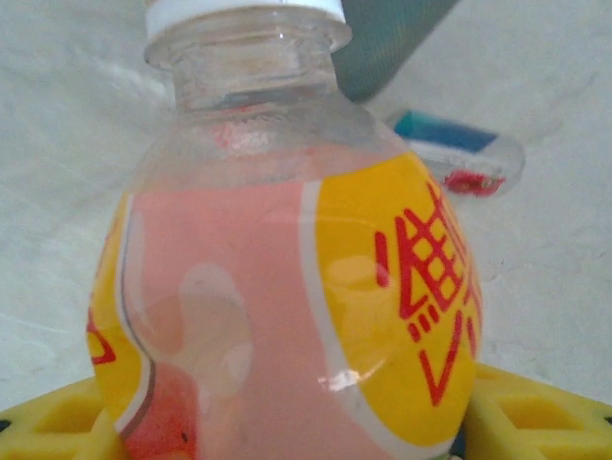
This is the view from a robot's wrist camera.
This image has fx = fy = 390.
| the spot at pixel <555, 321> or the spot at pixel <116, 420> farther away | spot at pixel <555, 321> |
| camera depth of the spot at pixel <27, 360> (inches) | 10.4 |
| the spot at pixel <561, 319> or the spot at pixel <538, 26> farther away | spot at pixel <538, 26> |
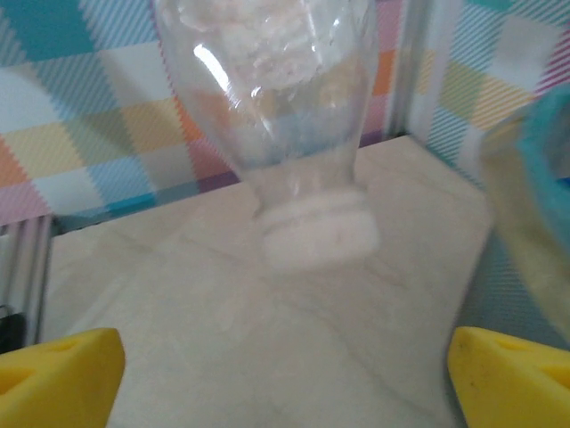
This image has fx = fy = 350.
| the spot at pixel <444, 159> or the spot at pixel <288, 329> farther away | spot at pixel <444, 159> |
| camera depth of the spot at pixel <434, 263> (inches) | 19.5 |
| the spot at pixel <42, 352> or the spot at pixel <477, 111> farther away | spot at pixel <477, 111> |
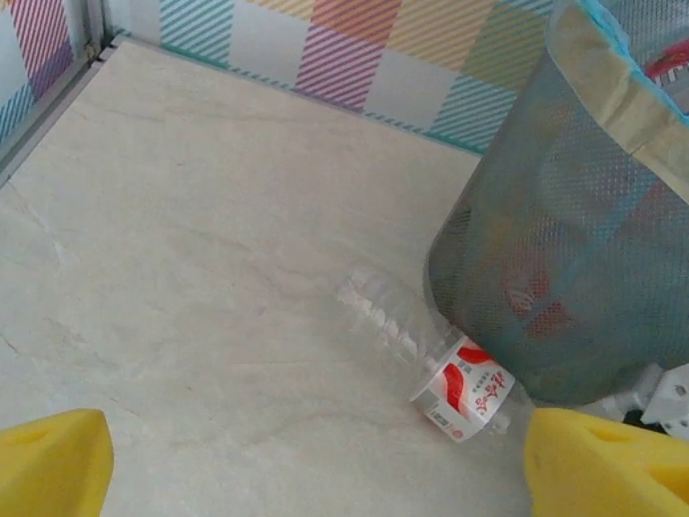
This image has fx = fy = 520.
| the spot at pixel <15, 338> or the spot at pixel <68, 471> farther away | spot at pixel <15, 338> |
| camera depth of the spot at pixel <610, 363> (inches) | 14.6 |
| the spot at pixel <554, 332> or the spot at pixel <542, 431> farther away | spot at pixel <554, 332> |
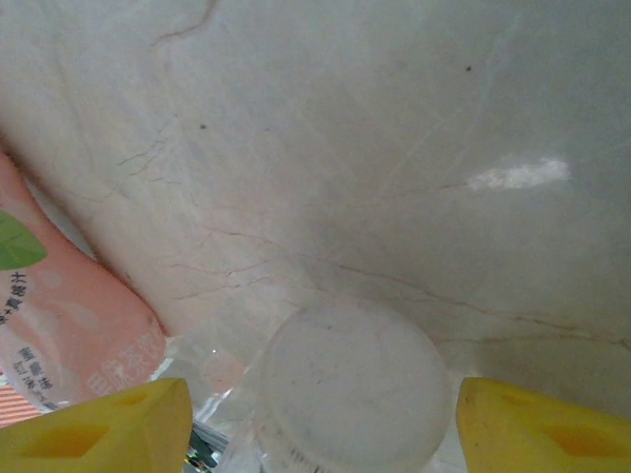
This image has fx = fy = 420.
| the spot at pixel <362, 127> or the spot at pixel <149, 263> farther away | spot at pixel <149, 263> |
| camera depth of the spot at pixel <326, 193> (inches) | 3.3 |
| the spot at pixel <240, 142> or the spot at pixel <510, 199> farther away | spot at pixel <240, 142> |
